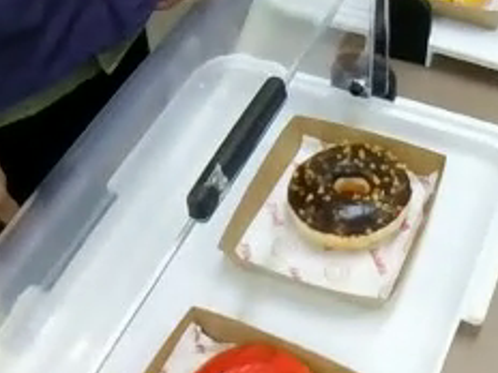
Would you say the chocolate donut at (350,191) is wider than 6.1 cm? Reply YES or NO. YES.
